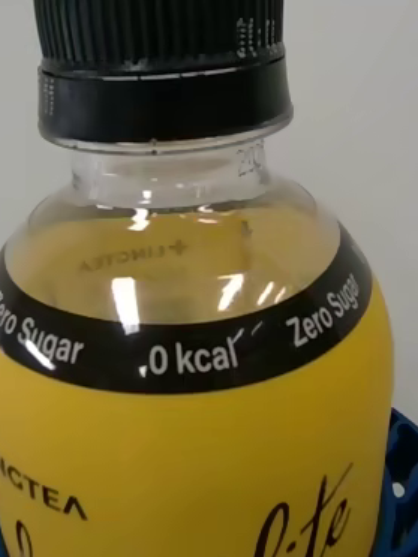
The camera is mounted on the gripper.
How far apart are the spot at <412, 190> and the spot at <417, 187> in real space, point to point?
0.2 cm
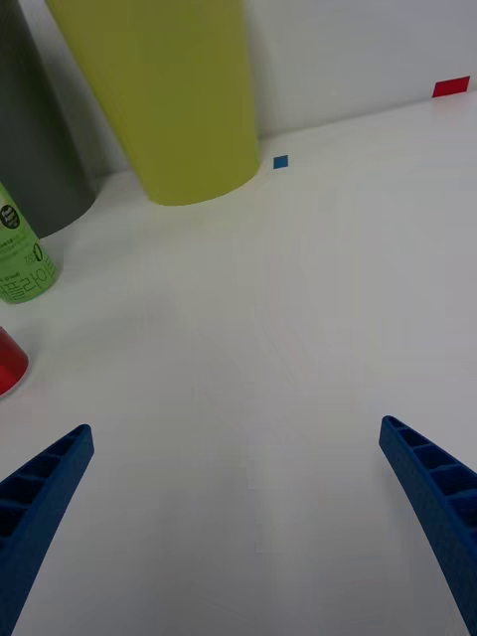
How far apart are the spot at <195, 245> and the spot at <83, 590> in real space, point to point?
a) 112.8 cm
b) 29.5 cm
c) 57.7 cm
b
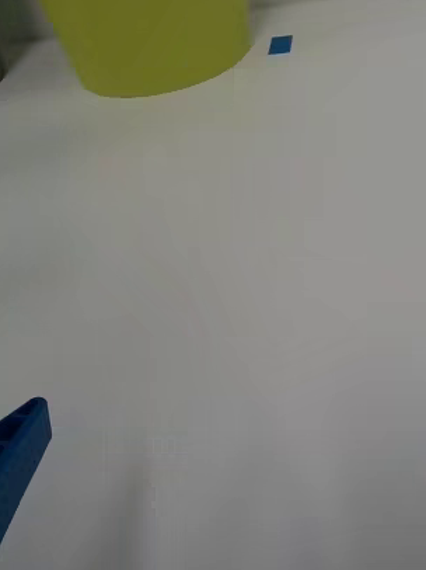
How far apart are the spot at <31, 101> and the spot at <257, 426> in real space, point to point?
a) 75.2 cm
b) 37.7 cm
b
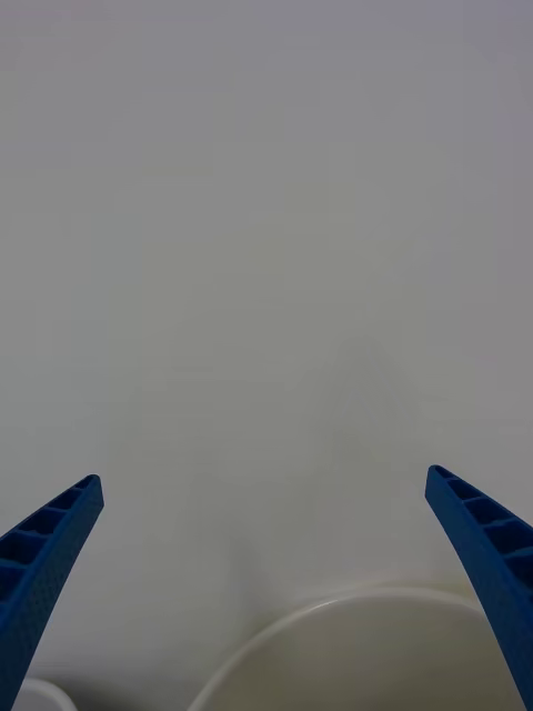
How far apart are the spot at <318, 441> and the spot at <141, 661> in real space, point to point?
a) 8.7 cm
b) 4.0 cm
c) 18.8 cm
c
